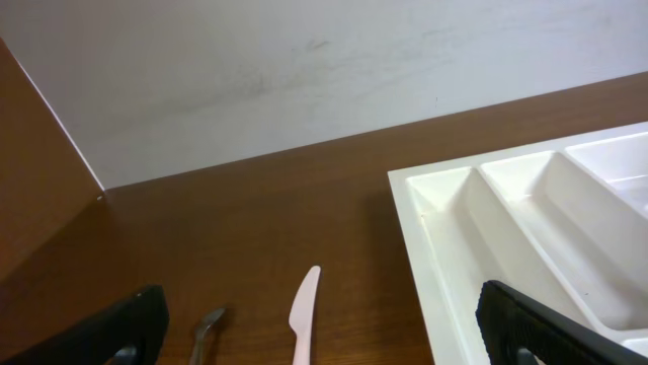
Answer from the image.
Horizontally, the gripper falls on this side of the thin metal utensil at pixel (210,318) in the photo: right
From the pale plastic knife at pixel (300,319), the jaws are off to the right as seen in the photo.
